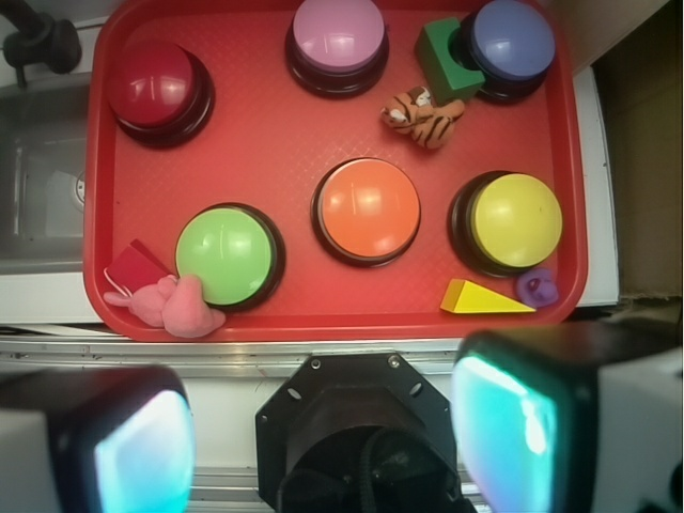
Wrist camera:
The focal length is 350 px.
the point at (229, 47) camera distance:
298 mm
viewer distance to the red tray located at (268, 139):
296 mm
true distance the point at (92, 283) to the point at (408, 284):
265 mm
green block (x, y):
(448, 62)
